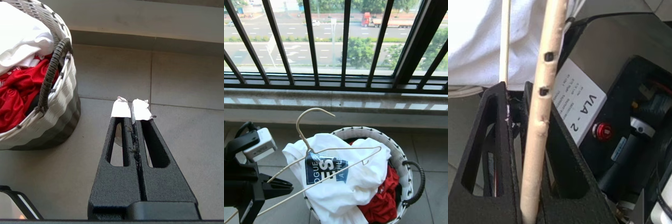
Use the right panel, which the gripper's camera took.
Say the depth of the spot at pixel [461, 131]. A rough figure will do. Don't use digits.
Answer: sixty-six centimetres
Compare the spot at pixel [597, 71] with the spot at pixel [646, 207]: which one is closer to the camera?
Answer: the spot at pixel [646, 207]
How far does the spot at pixel [622, 192] lie from the point of view of this shot? A rough figure will do. Don't use digits.
Answer: fifty-seven centimetres
how far away is the spot at pixel [604, 153] from the camera in this shot
A rough figure will do. Don't use digits.
Answer: fifty-five centimetres
For this image, determine the depth of the spot at pixel [621, 40]. A rough figure will do. Don't use digits.
Answer: fifty-four centimetres
The spot at pixel [610, 70] is how far from the camera? A rough figure will do. Don't use digits.
Answer: fifty-three centimetres
Please compute the straight-line distance between the spot at pixel [622, 192] and the spot at pixel [461, 131]. A rough figure will do. Don't use digits.
Answer: thirty-one centimetres
